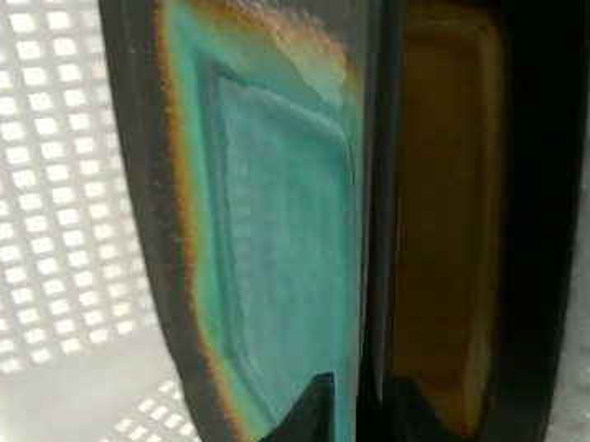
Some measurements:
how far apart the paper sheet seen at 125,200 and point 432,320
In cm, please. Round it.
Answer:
not in this picture
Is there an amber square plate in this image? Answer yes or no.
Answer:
yes
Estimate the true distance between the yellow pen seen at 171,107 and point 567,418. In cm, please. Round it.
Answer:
not in frame
